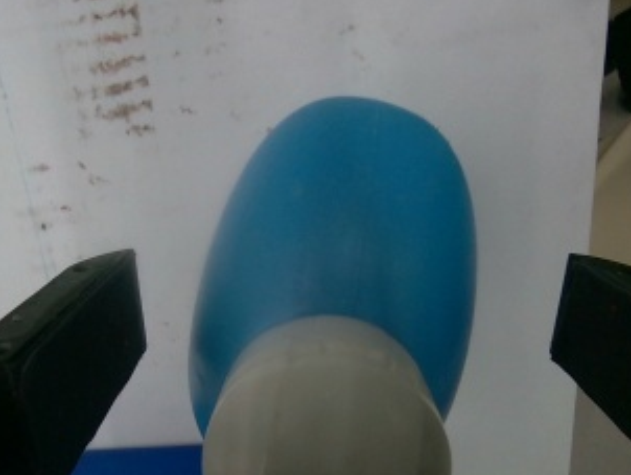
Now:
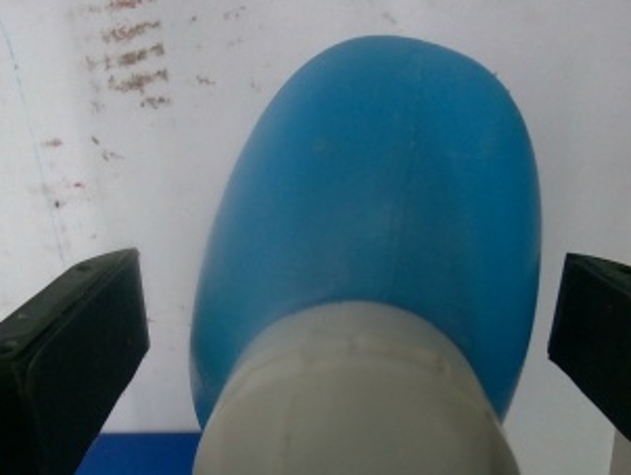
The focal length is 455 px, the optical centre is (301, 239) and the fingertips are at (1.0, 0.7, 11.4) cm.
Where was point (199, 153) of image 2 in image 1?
[182, 178]
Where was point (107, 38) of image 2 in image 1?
[94, 70]
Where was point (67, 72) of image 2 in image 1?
[55, 101]
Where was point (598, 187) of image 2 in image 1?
[549, 204]
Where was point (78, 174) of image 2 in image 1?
[65, 198]
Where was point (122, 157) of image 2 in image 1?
[108, 182]
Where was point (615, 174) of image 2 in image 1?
[565, 192]
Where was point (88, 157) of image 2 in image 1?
[75, 182]
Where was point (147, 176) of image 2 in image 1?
[132, 199]
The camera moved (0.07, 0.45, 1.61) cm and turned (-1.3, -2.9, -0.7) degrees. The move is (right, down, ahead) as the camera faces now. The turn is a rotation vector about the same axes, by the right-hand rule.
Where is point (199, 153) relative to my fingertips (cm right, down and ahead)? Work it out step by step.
Match in image 1: (182, 178)
Lens distortion: small
Without the rotation = (182, 178) rotated by (1.3, 2.9, 0.7) degrees = (207, 167)
Shift in y = 167 - 153 = 14 px
Pixels from centre = 167 - 239 = -72 px
Depth = (focal length * move down - pixels from centre * move ahead) / shift = (455 * 0.45 - (-72) * 1.61) / 14 = (204.75 - (-115.92)) / 14 = 320.67 / 14 = 22.9 cm
Right of the camera = (x - centre x) * depth / focal length = (199 - 301) * 22.9 / 455 = -5.1 cm
Down from the camera = (y - centre y) * depth / focal length = (153 - 239) * 22.9 / 455 = -4.3 cm
From the fingertips = (right, down, depth) - fingertips = (-5.1, -4.3, 22.9) - (1.0, 0.7, 11.4) = (-6.1, -5.0, 11.5) cm
Between the fingers? no
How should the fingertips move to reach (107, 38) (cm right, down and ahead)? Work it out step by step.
Match in image 1: (94, 70)
Lens distortion: small
Without the rotation = (94, 70) rotated by (1.3, 2.9, 0.7) degrees = (122, 60)
Shift in y = 60 - 38 = 22 px
Pixels from centre = 60 - 239 = -179 px
Depth = (focal length * move down - pixels from centre * move ahead) / shift = (455 * 0.45 - (-179) * 1.61) / 22 = (204.75 - (-288.19)) / 22 = 492.94 / 22 = 22.4 cm
Right of the camera = (x - centre x) * depth / focal length = (107 - 301) * 22.4 / 455 = -9.6 cm
Down from the camera = (y - centre y) * depth / focal length = (38 - 239) * 22.4 / 455 = -9.9 cm
From the fingertips = (right, down, depth) - fingertips = (-9.6, -9.9, 22.4) - (1.0, 0.7, 11.4) = (-10.6, -10.6, 11.0) cm
Between the fingers? no
